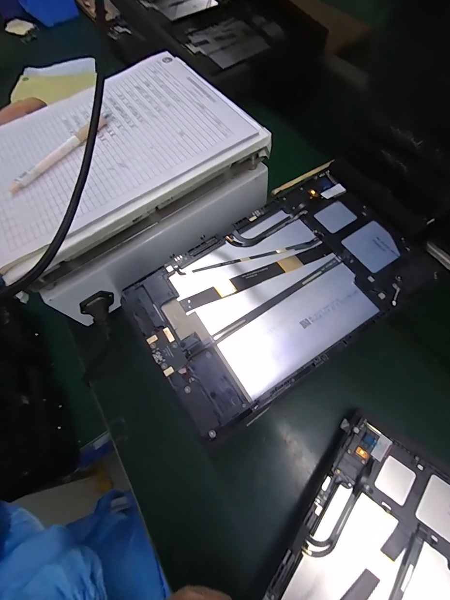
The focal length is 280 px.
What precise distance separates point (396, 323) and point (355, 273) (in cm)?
15.0

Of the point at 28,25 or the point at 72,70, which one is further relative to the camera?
the point at 28,25

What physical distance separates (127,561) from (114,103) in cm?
62.9

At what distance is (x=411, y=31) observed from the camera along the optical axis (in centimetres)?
25.4

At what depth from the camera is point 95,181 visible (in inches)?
11.20

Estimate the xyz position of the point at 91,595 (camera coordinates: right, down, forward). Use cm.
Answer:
(-11.5, 25.4, 23.7)

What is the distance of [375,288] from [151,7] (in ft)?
2.58

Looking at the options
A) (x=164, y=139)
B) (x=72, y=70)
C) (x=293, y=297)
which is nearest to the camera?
(x=293, y=297)

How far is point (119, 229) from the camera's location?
27.5 centimetres

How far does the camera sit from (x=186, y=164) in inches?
11.03

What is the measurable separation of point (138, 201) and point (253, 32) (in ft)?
1.92

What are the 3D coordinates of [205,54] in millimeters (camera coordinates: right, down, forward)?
(-39, -504, 566)

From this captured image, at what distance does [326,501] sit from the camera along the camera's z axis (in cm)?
25.6

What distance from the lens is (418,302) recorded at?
1.140 feet

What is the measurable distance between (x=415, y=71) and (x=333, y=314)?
0.26m

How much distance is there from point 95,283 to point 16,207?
0.10 m

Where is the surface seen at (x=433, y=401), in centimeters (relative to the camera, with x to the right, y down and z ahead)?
(22.9, 11.1, 30.2)

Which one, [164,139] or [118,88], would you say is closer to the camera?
[164,139]

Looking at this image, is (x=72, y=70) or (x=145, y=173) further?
(x=72, y=70)

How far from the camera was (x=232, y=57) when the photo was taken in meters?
0.56

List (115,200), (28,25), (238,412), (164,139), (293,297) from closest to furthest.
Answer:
(238,412) → (293,297) → (115,200) → (164,139) → (28,25)

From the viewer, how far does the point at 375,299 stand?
0.746 feet

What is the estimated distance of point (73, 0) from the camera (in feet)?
2.52
